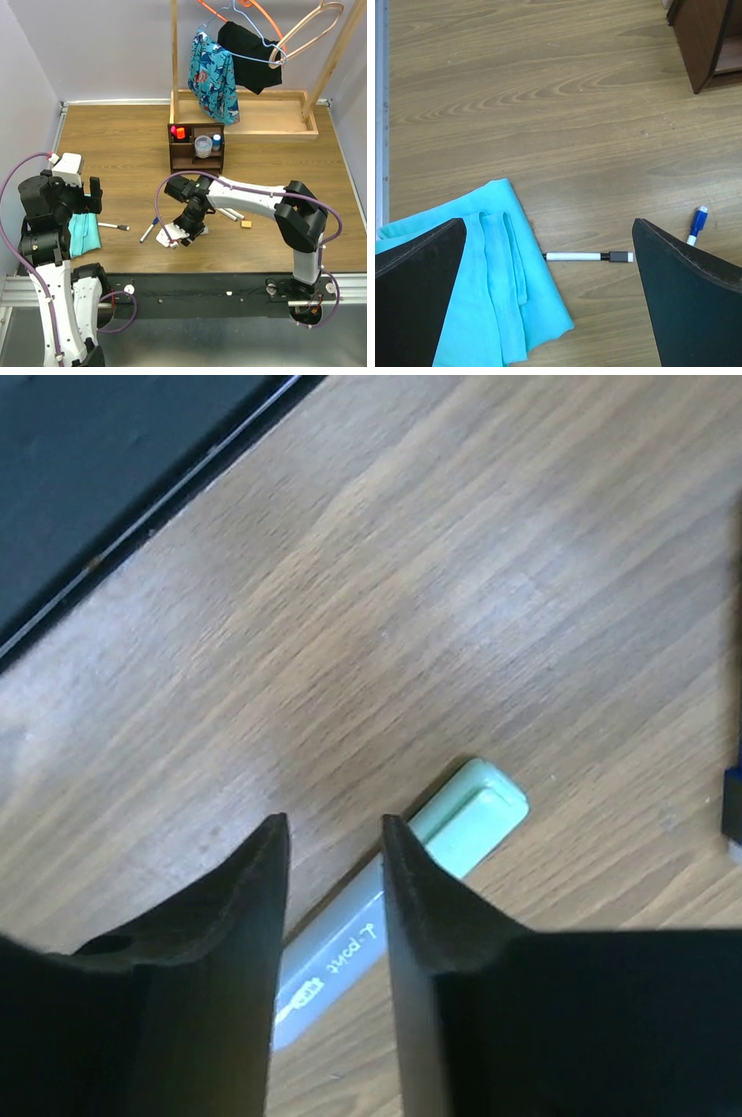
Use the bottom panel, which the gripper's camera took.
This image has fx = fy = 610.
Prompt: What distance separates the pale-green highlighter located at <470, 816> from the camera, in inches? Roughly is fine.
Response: Maybe 7 inches.

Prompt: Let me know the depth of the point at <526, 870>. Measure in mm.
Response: The point at <526, 870> sits about 197 millimeters away.

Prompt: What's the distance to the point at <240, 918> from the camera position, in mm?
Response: Roughly 87 millimeters.

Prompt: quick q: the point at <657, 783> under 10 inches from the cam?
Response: Yes.

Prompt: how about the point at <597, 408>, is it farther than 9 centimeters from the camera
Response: Yes.

